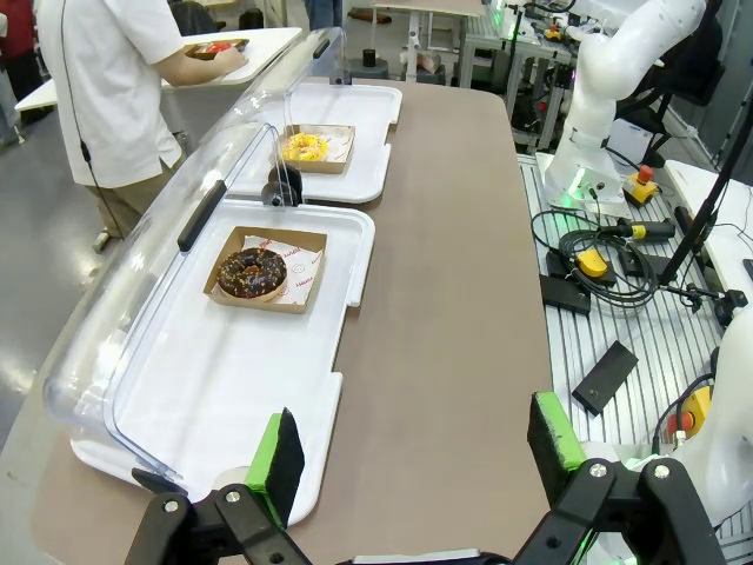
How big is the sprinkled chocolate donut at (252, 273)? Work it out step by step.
Physical size ≈ 9.1 cm
Edge pixels: (219, 270), (286, 275)
Size in pixels = √((286 - 219)² + (275 - 270)²) = 67 px
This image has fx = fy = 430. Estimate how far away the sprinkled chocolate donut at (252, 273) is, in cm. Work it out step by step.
Depth = focal length · physical size / size in pixels = 430 · 9.1 / 67 = 58.4 cm
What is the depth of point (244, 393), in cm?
46.5
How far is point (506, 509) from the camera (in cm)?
39.0
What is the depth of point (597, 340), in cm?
70.5
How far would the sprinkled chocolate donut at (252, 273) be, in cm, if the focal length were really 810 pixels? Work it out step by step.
Depth = focal length · physical size / size in pixels = 810 · 9.1 / 67 = 110.0 cm
